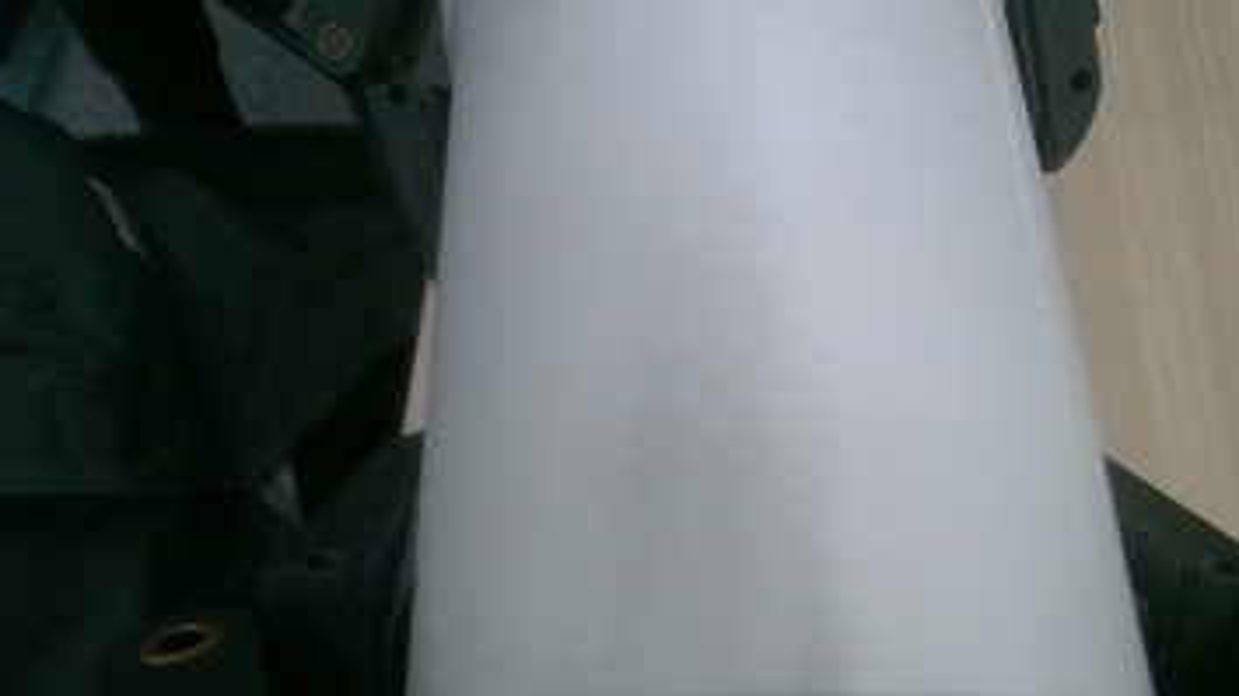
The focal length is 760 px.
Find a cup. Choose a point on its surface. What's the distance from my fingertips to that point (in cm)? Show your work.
Where the fingertips would meet: at (716, 464), depth ≈ 11.2 cm
Cup: at (757, 435), depth ≈ 5.9 cm
Forward = object depth − fingertip depth = 5.9 − 11.2 = -5.3 cm
Right of the fingertips ≈ -0.1 cm
Down from the fingertips ≈ -0.5 cm
Total distance = √(forward² + right² + down²) = √((-5.3)² + (-0.1)² + (-0.5)²) = 5.3 cm
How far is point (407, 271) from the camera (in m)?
0.28
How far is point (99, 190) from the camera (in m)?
0.28
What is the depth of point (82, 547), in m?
0.21
